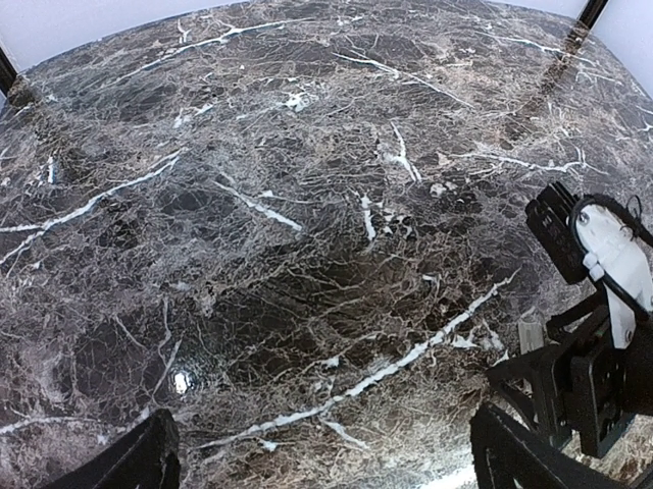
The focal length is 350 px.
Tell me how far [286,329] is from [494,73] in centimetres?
39.5

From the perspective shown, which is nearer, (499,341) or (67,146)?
(499,341)

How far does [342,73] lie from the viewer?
1.134ft

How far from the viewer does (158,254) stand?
253 millimetres

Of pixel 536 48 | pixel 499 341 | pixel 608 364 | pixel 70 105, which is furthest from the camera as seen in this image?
pixel 536 48

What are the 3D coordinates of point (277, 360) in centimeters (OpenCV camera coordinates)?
(-2.8, 7.7, 22.6)

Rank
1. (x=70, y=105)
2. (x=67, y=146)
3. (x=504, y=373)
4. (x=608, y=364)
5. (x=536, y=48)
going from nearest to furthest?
(x=608, y=364) → (x=504, y=373) → (x=67, y=146) → (x=70, y=105) → (x=536, y=48)

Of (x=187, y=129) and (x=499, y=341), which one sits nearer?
(x=499, y=341)

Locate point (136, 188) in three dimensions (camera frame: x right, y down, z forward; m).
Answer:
(-0.159, -0.050, 0.276)

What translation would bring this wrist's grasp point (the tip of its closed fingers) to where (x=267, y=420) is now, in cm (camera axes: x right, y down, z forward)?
(-3.5, 6.0, 11.6)

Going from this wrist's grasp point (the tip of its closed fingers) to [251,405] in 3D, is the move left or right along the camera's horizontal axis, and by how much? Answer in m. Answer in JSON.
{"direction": "left", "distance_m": 0.046}

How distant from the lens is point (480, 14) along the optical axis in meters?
0.443

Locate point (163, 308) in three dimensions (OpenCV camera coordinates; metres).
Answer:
(-0.112, 0.045, 0.236)

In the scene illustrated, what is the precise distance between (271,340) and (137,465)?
0.165m

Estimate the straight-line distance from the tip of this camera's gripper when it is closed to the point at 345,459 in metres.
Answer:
0.139

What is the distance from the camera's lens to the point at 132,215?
0.870 ft

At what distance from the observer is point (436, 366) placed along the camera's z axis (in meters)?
0.228

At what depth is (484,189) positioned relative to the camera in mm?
292

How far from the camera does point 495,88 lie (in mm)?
357

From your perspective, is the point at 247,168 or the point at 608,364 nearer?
the point at 608,364

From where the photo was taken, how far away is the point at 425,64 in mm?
363

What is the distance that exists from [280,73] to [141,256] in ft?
0.766

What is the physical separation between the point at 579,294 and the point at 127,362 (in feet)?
1.237

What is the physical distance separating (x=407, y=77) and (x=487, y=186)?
0.154 meters

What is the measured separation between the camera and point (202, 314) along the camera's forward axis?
236 millimetres

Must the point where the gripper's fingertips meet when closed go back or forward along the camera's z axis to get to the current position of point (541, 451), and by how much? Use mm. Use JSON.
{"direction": "back", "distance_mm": 33}

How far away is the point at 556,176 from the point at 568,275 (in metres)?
0.215
